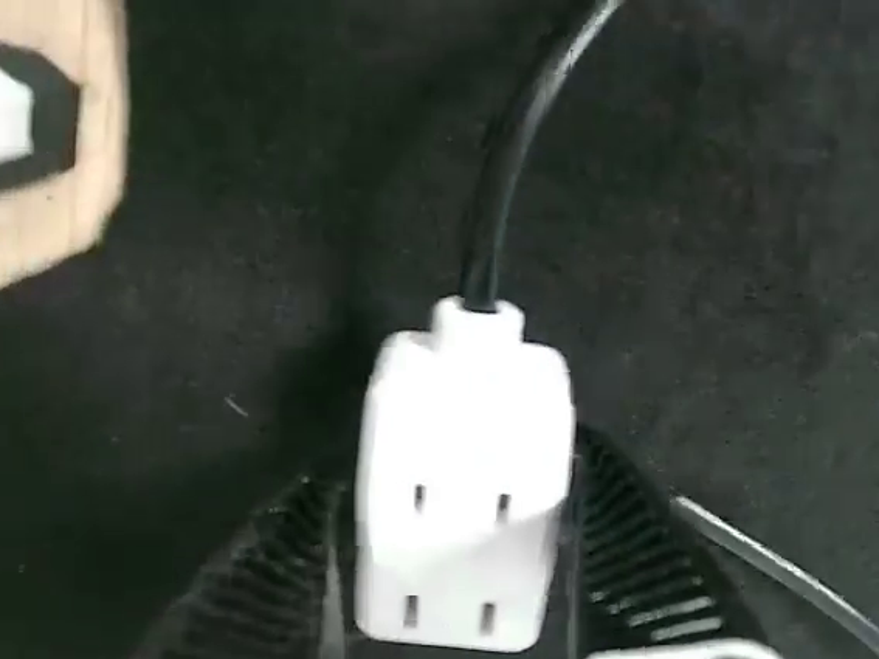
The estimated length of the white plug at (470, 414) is 5.8 cm.
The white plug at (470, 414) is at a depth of 10.9 cm.
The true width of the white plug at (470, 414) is 3.4 cm.
